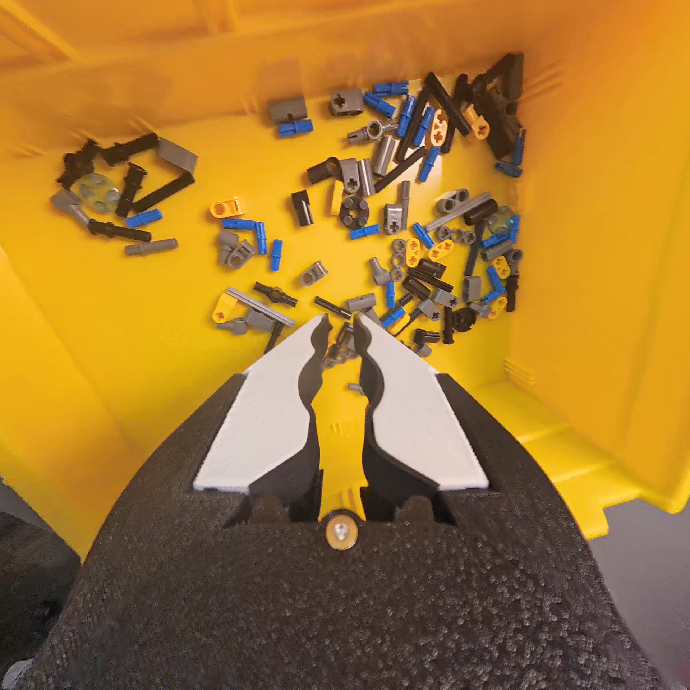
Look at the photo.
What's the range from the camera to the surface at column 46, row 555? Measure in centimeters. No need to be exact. 109
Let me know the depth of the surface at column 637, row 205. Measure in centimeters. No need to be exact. 11
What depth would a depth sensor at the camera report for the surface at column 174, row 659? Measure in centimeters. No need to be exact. 4
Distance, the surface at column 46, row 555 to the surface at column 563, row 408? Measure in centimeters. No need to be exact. 172
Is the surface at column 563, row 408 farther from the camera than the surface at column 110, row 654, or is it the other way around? surface at column 563, row 408
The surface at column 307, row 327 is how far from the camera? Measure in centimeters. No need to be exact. 12
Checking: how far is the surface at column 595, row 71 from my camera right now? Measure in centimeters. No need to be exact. 11
